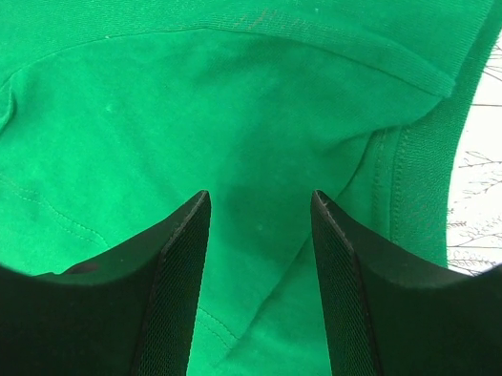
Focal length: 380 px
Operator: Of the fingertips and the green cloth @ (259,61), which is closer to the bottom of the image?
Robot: the fingertips
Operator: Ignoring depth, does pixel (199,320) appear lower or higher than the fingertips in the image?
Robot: lower
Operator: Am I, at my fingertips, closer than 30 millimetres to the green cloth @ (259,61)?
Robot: no
